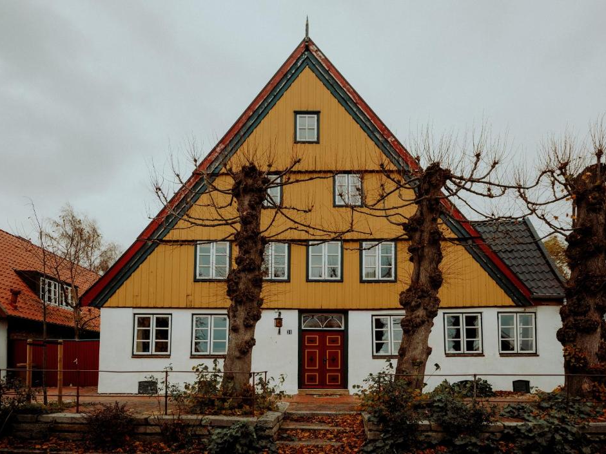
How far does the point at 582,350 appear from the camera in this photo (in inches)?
532

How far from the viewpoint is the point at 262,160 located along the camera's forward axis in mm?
18838

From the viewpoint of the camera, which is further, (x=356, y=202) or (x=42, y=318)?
(x=42, y=318)

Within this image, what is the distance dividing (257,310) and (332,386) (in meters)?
6.79

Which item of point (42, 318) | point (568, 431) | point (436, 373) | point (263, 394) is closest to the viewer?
point (568, 431)

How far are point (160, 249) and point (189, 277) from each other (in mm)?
1288

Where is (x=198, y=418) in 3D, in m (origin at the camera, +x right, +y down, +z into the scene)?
(-1.95, 3.56, 11.48)

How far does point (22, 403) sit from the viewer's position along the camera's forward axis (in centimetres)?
1211

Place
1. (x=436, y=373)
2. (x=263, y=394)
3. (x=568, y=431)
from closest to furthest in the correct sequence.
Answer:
(x=568, y=431), (x=263, y=394), (x=436, y=373)

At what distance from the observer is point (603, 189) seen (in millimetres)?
13950

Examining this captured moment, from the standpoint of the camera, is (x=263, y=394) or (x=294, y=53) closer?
(x=263, y=394)

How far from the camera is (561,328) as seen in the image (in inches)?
549

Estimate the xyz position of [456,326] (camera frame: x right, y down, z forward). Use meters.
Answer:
(4.77, 3.12, 19.17)

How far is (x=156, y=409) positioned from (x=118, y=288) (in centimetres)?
718

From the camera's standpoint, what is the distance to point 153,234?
19050mm

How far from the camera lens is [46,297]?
2522cm

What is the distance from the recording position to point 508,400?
13.2 m

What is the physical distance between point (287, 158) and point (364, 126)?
2610 mm

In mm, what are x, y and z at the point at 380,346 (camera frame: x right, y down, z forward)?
(2383, 3688, 19030)

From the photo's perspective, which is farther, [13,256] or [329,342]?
[13,256]

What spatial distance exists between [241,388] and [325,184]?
28.0 ft

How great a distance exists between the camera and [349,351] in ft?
62.1

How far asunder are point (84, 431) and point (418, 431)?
6251mm
